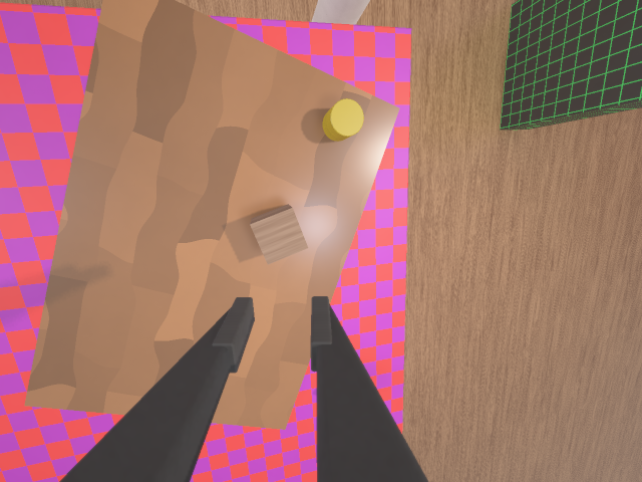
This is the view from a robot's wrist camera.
(1) What's the z-distance of the cylinder at column 343, row 119 from the camera in cm? Roughly is fine.
Solution: 28
(2) Less than 17 centimetres between the lens and the block at column 278, row 233?
Solution: no
(3) Judging from the image, how far is the cylinder at column 343, row 119 from the block at column 278, row 233 in cm? Roughly is fine.
Solution: 14
